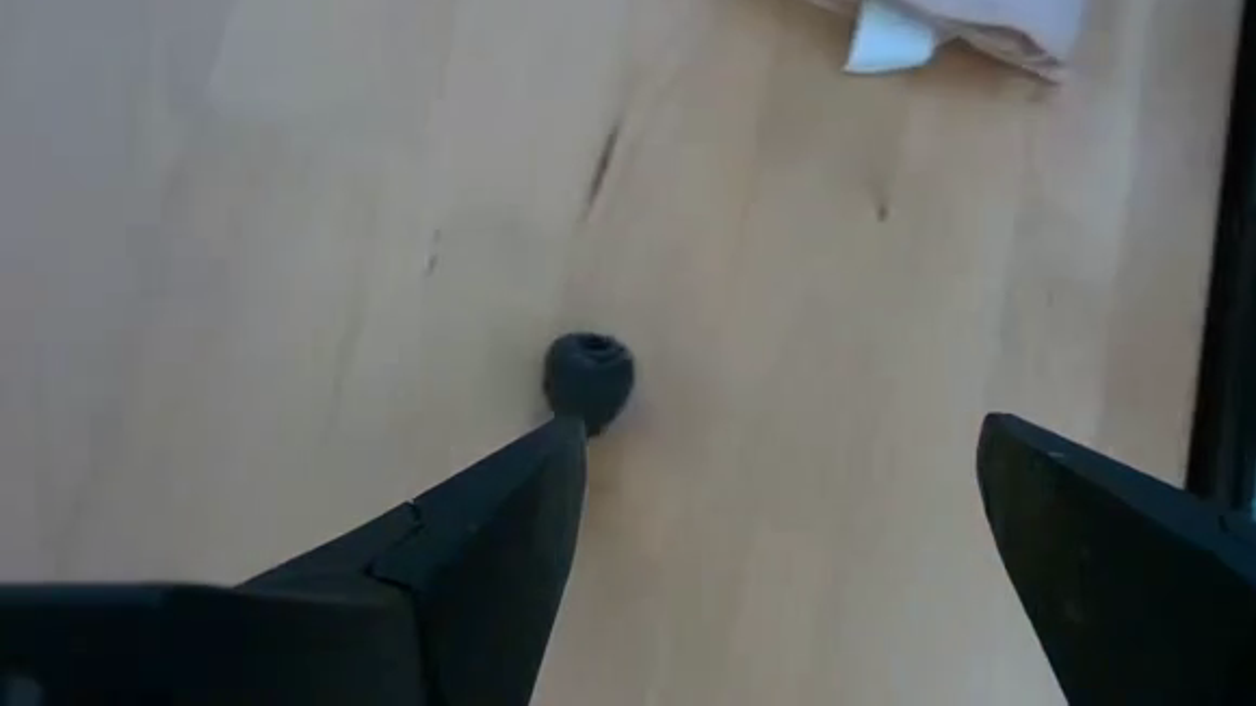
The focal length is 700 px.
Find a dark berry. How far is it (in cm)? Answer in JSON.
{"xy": [585, 373], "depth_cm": 18.0}
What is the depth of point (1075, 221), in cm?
25.4
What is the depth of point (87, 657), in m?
0.036
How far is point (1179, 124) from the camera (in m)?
0.273
